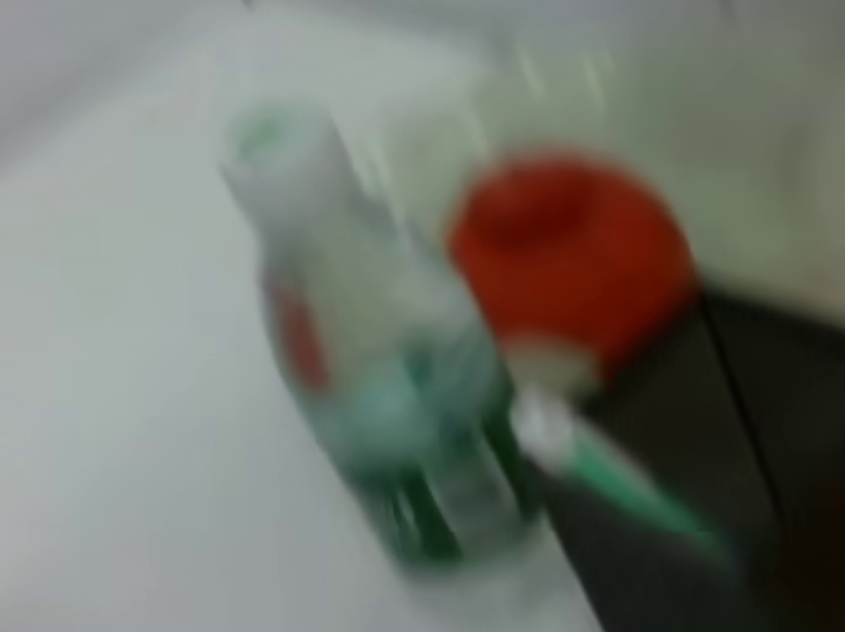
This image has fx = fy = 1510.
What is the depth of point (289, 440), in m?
0.59
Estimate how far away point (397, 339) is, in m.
0.40
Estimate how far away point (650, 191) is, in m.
0.55
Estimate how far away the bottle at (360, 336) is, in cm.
42.3
